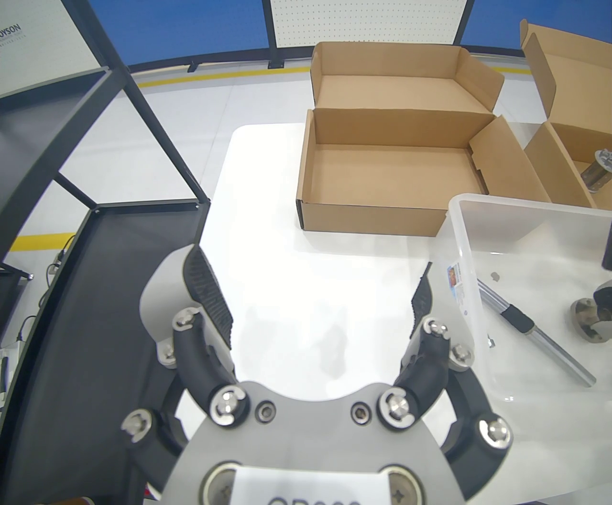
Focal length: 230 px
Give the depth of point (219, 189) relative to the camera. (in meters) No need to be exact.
0.40 m

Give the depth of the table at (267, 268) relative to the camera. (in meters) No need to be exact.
0.32 m

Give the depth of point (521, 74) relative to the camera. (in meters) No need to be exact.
1.62 m

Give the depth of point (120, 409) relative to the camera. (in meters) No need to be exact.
0.40 m

